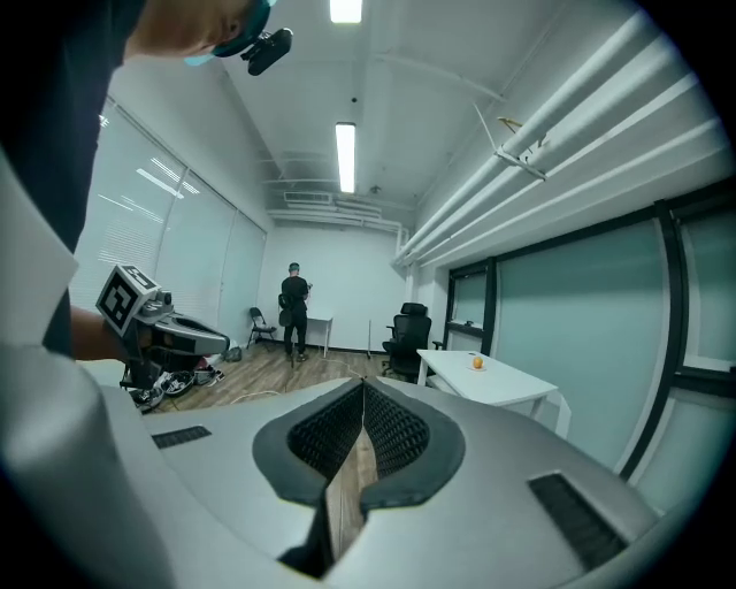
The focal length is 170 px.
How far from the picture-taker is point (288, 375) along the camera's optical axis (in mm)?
2207

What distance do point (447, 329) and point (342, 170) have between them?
9.398 feet

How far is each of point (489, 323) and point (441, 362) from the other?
103.5cm

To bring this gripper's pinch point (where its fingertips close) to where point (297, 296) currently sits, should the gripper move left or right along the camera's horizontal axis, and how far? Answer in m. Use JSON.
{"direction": "left", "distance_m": 1.204}

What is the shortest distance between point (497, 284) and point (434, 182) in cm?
199.9

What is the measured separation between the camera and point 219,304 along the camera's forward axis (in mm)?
2190

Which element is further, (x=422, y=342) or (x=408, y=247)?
(x=408, y=247)

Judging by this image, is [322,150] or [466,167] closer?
[466,167]

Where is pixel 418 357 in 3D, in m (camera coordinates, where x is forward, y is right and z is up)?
(2.208, 0.719, -0.894)

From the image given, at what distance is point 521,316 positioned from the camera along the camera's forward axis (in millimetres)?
1366

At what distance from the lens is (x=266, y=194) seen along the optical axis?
301.7 cm

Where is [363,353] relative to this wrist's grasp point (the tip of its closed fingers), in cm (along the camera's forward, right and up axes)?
(355.3, -1.0, -131.5)

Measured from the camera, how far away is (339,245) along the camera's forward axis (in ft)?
12.33

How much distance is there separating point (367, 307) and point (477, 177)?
122.17 inches

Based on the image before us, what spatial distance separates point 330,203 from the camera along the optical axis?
3.06 meters

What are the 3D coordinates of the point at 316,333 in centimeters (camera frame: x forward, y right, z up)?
(359.5, -102.5, -90.1)

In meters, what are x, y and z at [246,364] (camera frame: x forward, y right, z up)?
(2.271, -1.822, -1.131)

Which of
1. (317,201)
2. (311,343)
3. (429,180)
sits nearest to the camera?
(429,180)

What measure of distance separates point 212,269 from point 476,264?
3657 mm

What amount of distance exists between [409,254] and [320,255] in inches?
75.33

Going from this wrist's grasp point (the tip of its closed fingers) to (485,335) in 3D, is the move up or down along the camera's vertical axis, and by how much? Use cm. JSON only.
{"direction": "down", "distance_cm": 45.9}

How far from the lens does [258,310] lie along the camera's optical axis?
324.6cm

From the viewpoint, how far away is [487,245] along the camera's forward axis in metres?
1.54

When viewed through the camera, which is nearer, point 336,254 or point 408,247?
point 408,247

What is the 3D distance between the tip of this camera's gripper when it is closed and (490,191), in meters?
1.57

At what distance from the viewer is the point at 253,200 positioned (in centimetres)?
264.9

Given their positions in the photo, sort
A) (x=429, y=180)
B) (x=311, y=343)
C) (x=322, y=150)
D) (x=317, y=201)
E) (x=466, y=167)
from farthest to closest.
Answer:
(x=311, y=343), (x=317, y=201), (x=429, y=180), (x=322, y=150), (x=466, y=167)
